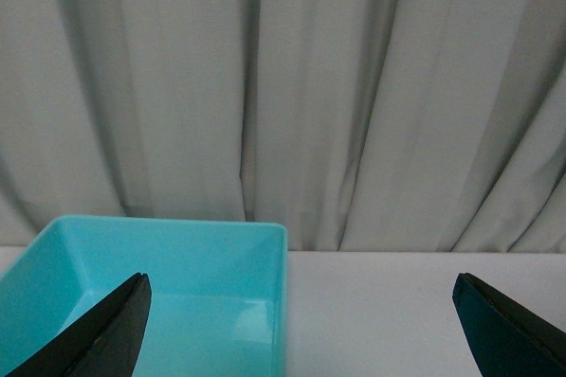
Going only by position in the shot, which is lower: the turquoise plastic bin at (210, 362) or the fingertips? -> The turquoise plastic bin at (210, 362)
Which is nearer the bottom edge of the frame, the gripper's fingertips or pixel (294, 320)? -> Pixel (294, 320)
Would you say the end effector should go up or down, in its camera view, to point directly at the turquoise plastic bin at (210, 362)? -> Down
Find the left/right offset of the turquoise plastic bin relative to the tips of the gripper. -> Left by 0.058 m
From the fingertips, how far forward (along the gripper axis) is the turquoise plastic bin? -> 0.159 m
